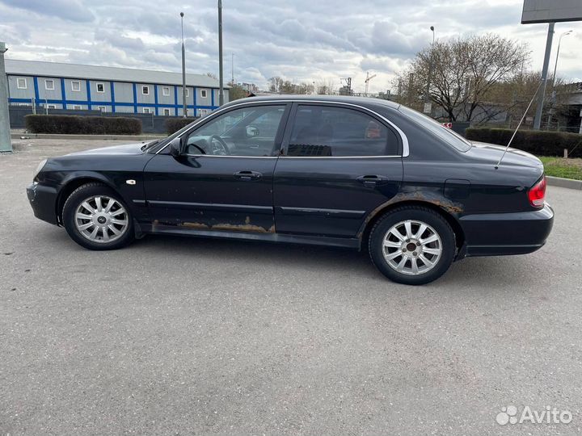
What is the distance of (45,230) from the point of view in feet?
18.2

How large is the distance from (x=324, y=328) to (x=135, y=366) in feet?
4.36

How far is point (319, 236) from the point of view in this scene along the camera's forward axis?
428 cm

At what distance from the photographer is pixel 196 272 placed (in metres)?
4.32

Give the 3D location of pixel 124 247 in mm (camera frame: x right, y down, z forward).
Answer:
(-1834, 324, 4910)

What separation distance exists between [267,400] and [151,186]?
2773 millimetres

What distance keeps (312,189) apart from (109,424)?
255 cm

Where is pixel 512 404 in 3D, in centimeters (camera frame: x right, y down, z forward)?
(124, 104, 251)

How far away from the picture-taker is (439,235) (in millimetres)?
3963

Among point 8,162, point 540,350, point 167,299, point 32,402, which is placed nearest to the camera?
point 32,402

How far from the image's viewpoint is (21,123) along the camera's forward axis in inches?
1169

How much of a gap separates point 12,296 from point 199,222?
67.9 inches

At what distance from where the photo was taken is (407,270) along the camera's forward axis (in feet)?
13.5

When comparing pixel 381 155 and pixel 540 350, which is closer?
pixel 540 350

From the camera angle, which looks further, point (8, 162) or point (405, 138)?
point (8, 162)

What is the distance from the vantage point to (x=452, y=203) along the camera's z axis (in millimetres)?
3900

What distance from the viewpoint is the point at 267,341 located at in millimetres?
3104

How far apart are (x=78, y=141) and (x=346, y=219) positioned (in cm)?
1880

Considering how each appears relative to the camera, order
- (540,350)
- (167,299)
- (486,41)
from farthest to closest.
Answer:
1. (486,41)
2. (167,299)
3. (540,350)

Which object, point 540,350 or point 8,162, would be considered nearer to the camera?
point 540,350

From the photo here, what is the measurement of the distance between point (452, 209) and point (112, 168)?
132 inches

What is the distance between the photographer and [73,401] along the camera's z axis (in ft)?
8.02

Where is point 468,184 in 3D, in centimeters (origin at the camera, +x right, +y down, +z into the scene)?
(153, -29, 386)
